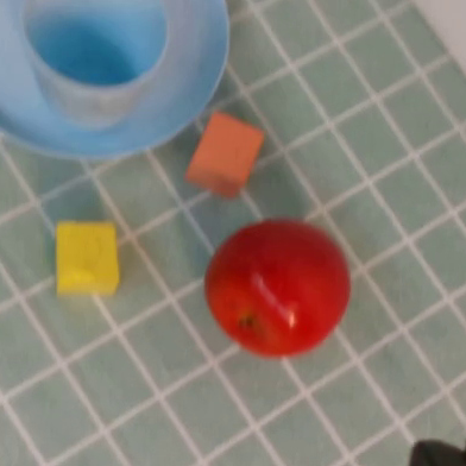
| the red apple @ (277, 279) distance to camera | 39.6 cm. |
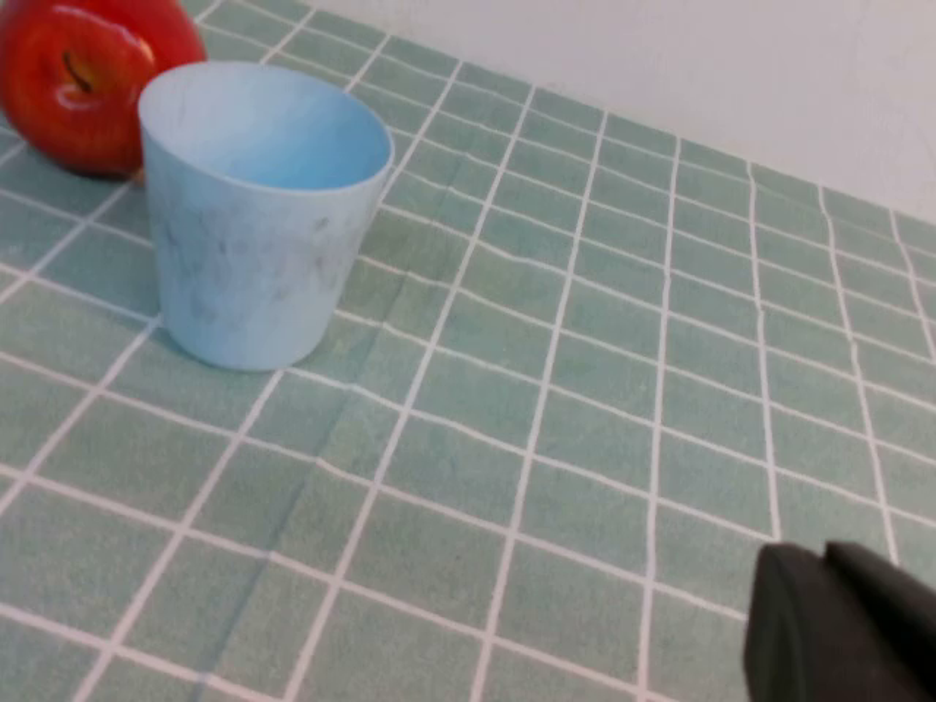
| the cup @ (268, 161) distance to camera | 32.8 cm. |
